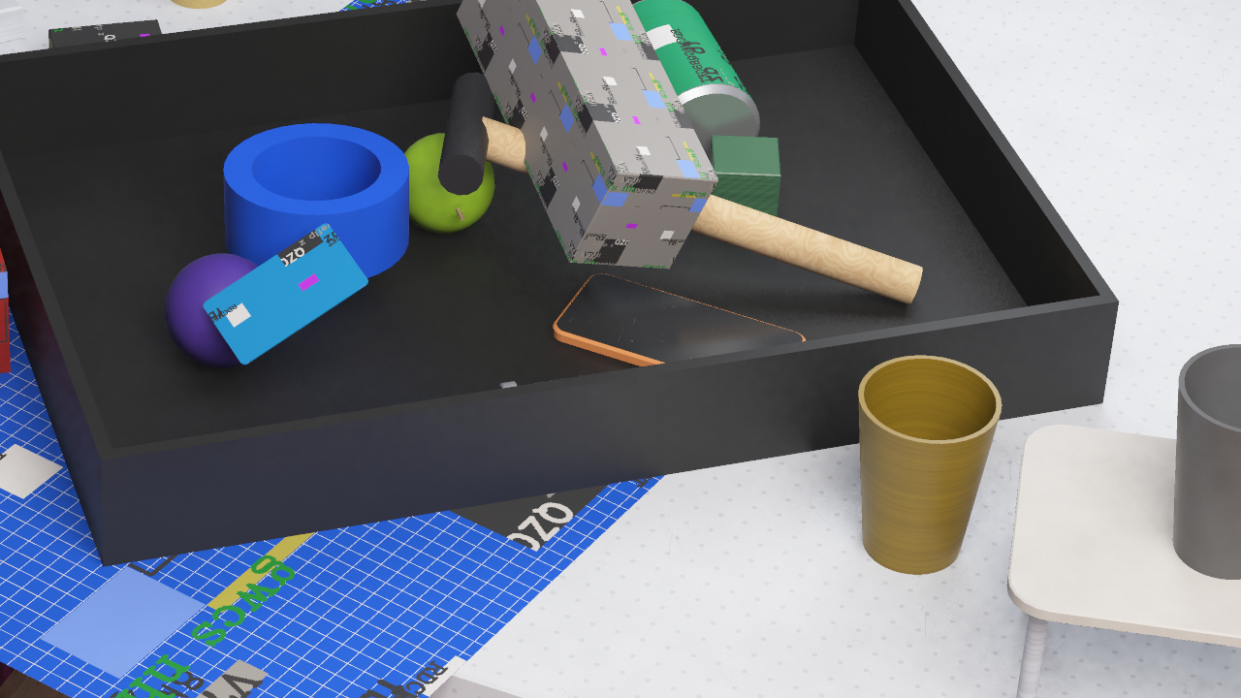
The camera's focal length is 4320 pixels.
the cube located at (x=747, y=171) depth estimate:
2.64 m.
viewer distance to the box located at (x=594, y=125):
2.49 m.
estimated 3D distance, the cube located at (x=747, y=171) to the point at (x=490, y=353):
0.21 m.
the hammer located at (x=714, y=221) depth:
2.58 m.
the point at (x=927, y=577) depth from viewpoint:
2.41 m.
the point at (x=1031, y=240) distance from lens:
2.59 m.
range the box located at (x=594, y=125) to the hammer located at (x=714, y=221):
0.12 m.
